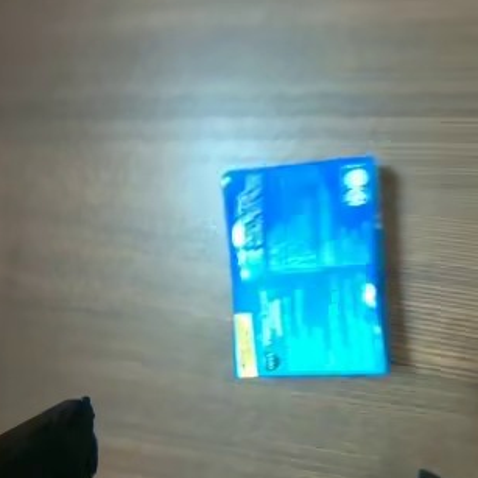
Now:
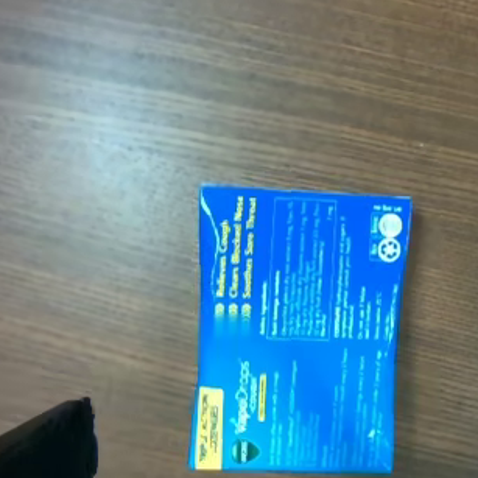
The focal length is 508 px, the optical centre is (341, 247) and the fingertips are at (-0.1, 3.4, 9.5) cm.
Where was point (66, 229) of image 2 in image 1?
[153, 222]
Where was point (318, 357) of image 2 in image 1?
[314, 283]
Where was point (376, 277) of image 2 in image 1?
[350, 218]
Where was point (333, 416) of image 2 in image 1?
[331, 328]
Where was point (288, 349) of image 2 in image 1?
[292, 279]
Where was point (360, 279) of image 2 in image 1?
[338, 221]
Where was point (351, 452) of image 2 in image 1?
[350, 356]
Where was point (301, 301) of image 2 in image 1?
[297, 243]
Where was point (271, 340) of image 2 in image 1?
[280, 273]
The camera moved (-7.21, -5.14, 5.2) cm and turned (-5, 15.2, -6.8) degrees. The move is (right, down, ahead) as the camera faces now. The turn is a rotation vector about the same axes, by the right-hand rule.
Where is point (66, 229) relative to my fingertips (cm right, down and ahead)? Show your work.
In image 1: (153, 222)
Lens distortion: small
With the camera's turn undone = (153, 222) rotated by (5, -15.2, 6.8) degrees = (-16, 135)
Disparity in y = 135 - 229 = -94 px
Pixels from centre = 135 - 247 = -112 px
Depth = (focal length × move down - pixels from centre × move ahead) / disparity = (508 × (-5.14) - (-112) × 5.2) / (-94) = (-2611.12 - (-582.4)) / (-94) = -2028.72 / (-94) = 21.6 cm
Right of the camera = (x - centre x) × depth / focal length = (66 - 341) × 21.6 / 508 = -11.7 cm
Down from the camera = (y - centre y) × depth / focal length = (229 - 247) × 21.6 / 508 = -0.8 cm
From the fingertips = (right, down, depth) - fingertips = (-11.7, -0.8, 21.6) - (-0.1, 3.4, 9.5) = (-11.6, -4.2, 12.1) cm
Is that point where the fingertips would close? no
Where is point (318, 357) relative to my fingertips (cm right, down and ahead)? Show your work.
In image 1: (314, 283)
Lens distortion: small
With the camera's turn undone = (314, 283) rotated by (5, -15.2, 6.8) degrees = (172, 227)
Disparity in x = 172 - 318 = -146 px
Pixels from centre = 172 - 341 = -169 px
Depth = (focal length × move right - pixels from centre × move ahead) / disparity = (508 × (-7.21) - (-169) × 5.2) / (-146) = (-3662.68 - (-878.8)) / (-146) = -2783.88 / (-146) = 19.1 cm
Right of the camera = (x - centre x) × depth / focal length = (318 - 341) × 19.1 / 508 = -0.9 cm
Down from the camera = (y - centre y) × depth / focal length = (357 - 247) × 19.1 / 508 = 4.1 cm
From the fingertips = (right, down, depth) - fingertips = (-0.9, 4.1, 19.1) - (-0.1, 3.4, 9.5) = (-0.8, 0.7, 9.6) cm
Is that point where the fingertips would close? no
